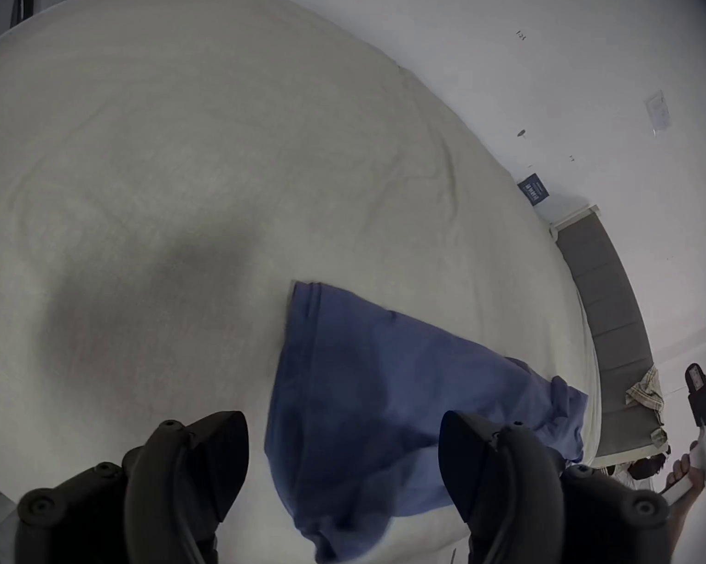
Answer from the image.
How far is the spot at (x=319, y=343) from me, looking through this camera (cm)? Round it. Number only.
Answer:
15
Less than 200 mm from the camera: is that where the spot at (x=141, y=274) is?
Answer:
yes
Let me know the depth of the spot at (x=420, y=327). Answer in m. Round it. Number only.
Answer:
0.21
